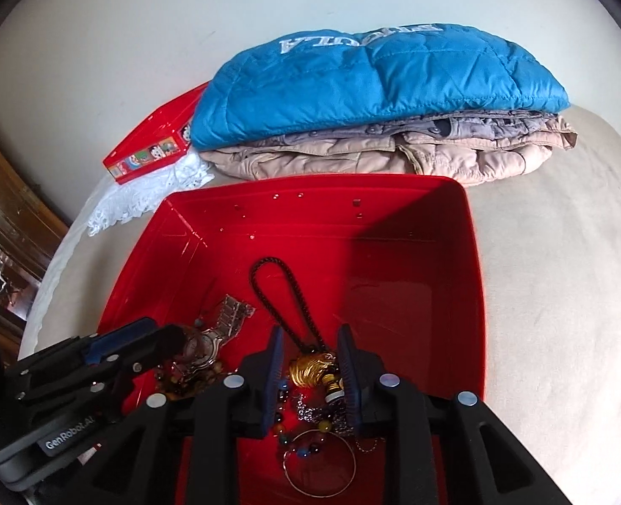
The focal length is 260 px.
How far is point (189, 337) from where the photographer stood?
0.588ft

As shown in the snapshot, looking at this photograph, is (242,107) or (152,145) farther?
(152,145)

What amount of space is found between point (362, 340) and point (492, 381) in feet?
0.32

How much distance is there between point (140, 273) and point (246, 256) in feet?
0.33

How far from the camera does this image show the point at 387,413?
6.2cm

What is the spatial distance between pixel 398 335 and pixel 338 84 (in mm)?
235

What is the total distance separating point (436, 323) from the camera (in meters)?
0.16

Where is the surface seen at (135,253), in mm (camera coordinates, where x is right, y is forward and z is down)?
(-152, 190, -1)

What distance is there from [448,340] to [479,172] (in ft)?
0.53

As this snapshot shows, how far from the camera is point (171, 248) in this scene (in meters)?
0.23

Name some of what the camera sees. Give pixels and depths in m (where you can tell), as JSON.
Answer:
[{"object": "gold tassel charm", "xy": [313, 370], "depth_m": 0.154}, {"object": "thin wire hoop", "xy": [321, 464]}, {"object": "fine chain", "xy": [310, 413]}]

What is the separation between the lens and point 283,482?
0.12m

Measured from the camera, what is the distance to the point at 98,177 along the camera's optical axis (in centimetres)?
75.4

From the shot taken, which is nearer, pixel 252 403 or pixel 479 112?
pixel 252 403

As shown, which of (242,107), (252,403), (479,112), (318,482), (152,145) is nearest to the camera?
(252,403)

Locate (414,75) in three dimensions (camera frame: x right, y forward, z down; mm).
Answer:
(99, 192, -170)

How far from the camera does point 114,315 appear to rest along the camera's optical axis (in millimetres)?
166

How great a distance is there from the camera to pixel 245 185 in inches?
7.57
